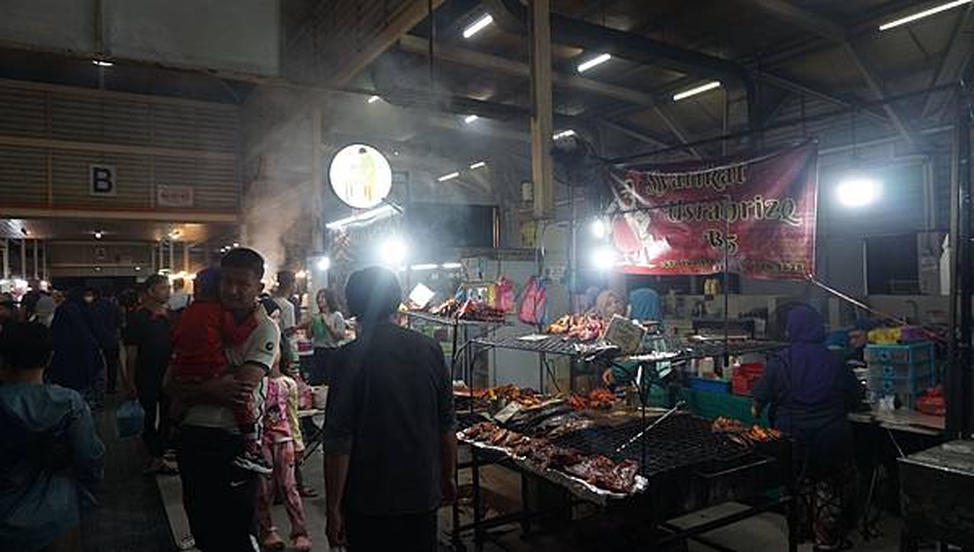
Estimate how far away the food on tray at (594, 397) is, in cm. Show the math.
Endpoints: (566, 399), (616, 398)
Physical size: about 42.5 cm
Size in pixels = sqrt((616 - 566)^2 + (399 - 398)^2) = 50 px
Focal length: about 610 px
Depth = focal length * physical size / size in pixels = 610 * 42.5 / 50 = 518.5 cm
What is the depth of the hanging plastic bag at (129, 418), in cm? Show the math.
Endpoints: (130, 399), (130, 437)
Physical size: about 33.3 cm
Size in pixels = 437 - 399 = 38 px
Depth = focal length * physical size / size in pixels = 610 * 33.3 / 38 = 534.6 cm
